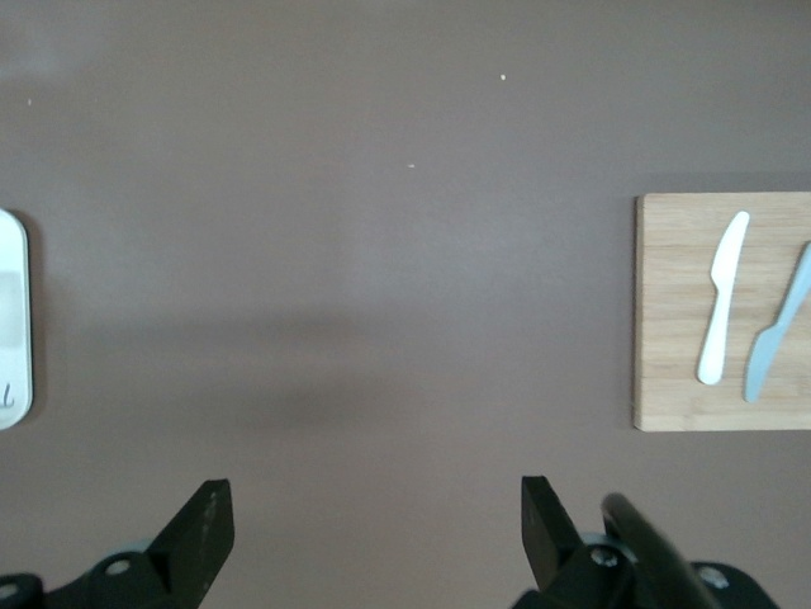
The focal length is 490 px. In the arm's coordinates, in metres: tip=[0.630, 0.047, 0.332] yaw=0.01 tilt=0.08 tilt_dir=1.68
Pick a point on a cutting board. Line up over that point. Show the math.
Cutting board: at (679, 227)
Going straight down, the gripper lands at: (397, 354)
Error right in the picture ≈ 0.279 m
Error up in the picture ≈ 0.123 m
Picture right, in the arm's axes = (cos(yaw), sin(yaw)) = (cos(0.01), sin(0.01)) = (1.000, 0.010)
Picture up, in the arm's axes = (-sin(yaw), cos(yaw)) = (-0.010, 1.000)
Move = error right × picture right + error up × picture up = 0.279 × (1.000, 0.010) + 0.123 × (-0.010, 1.000) = (0.278, 0.126) m
Target = tip + move = (0.630, 0.047) + (0.278, 0.126) = (0.908, 0.173) m
Length of the move = √(0.278² + 0.126²) = 0.305 m
Lined up to begin with (within 0.02 m)? 0.305 ≥ 0.02, so no
